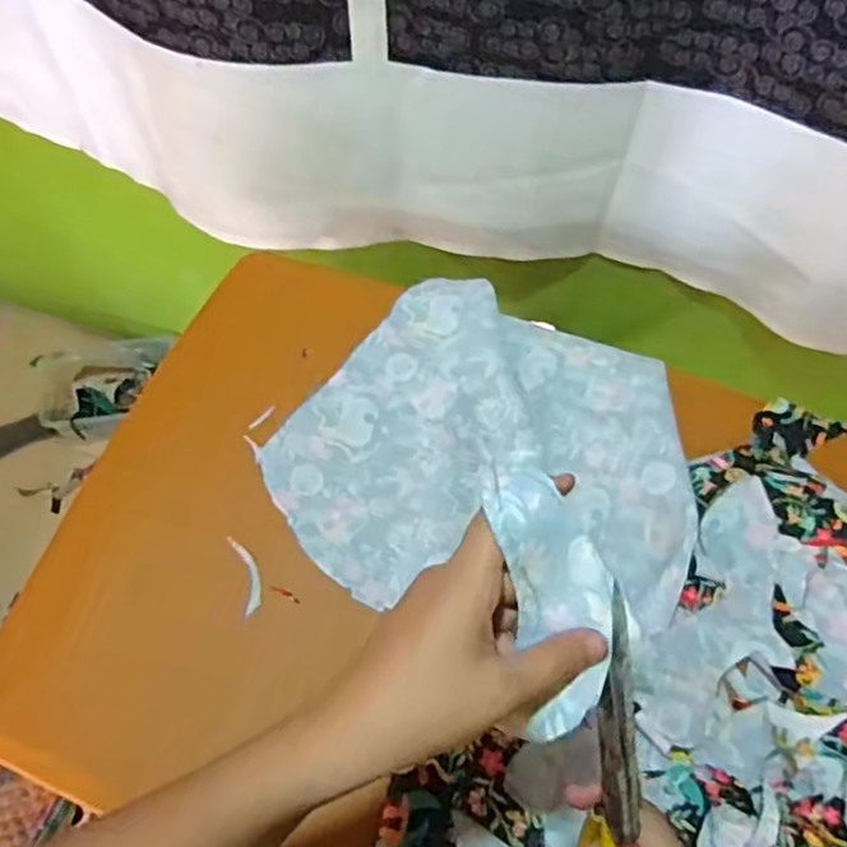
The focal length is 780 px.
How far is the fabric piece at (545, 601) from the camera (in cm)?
32.6
